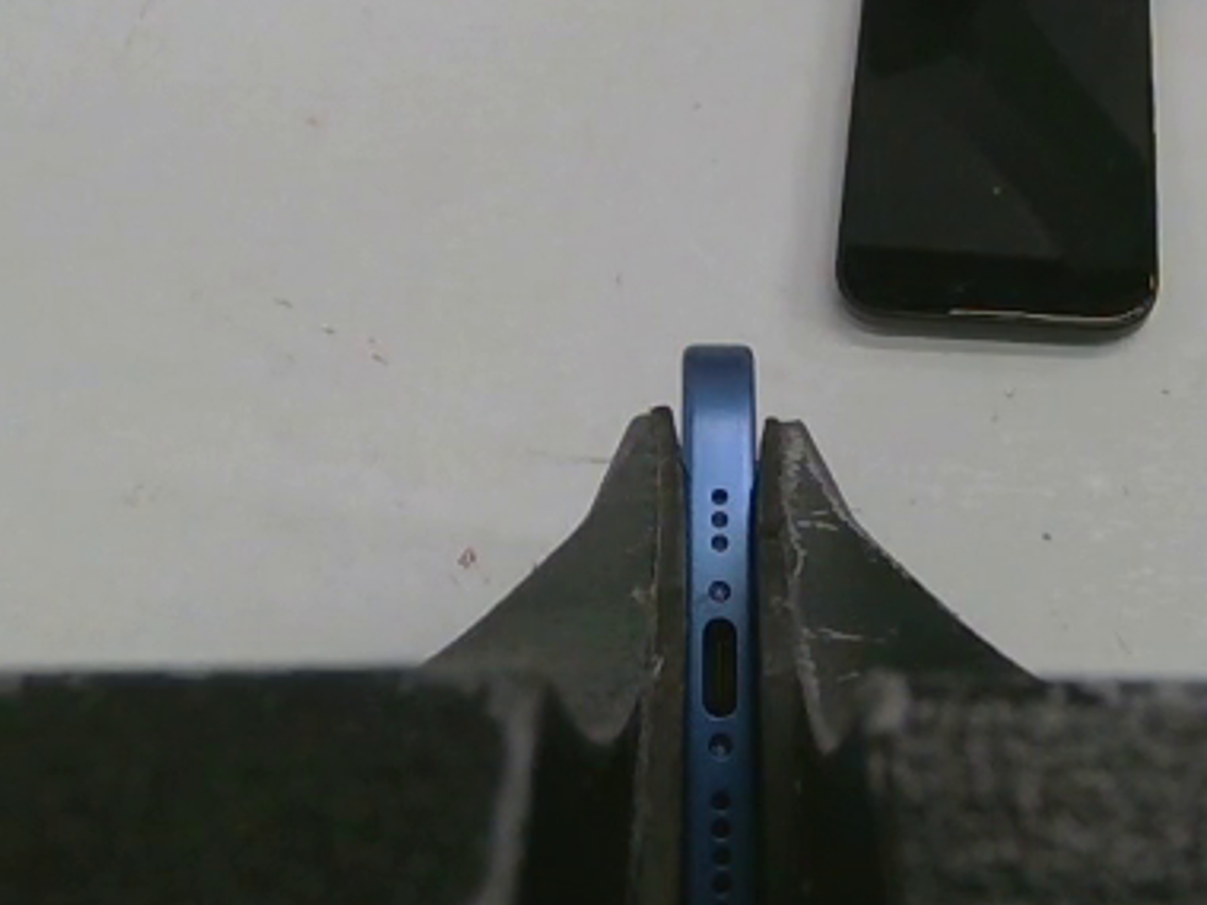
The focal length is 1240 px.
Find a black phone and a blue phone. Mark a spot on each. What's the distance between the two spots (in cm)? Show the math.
Black phone: at (1002, 198), depth ≈ 28.6 cm
Blue phone: at (719, 388), depth ≈ 12.9 cm
Difference in the image plane ≈ 6.9 cm
Depth difference = 28.6 - 12.9 = 15.7 cm
Straight-line distance = √(difference in the image plane² + depth difference²) = √(6.9² + 15.7²) = 17.1 cm
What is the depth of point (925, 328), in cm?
28.3
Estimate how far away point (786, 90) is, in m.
0.318
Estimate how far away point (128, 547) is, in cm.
28.8
